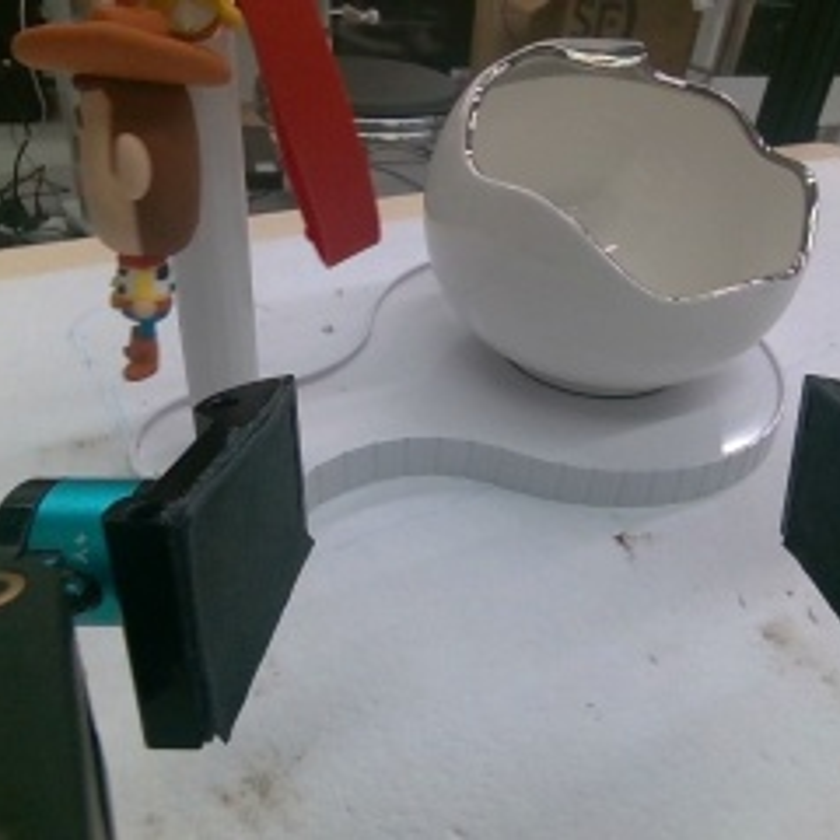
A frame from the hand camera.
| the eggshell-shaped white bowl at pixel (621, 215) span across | 0.125 m |
